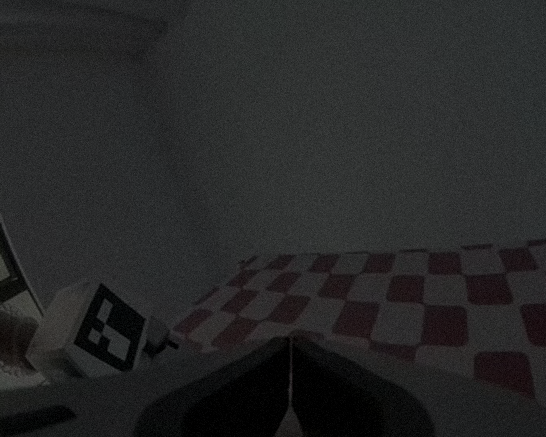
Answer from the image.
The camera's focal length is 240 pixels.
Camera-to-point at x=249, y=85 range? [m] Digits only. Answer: 1.107
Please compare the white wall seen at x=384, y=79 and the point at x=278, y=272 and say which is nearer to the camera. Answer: point at x=278, y=272
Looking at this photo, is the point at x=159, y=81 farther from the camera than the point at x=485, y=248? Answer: yes
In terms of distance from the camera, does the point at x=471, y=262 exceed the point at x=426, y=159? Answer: no
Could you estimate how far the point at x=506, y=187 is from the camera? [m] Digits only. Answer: 0.730
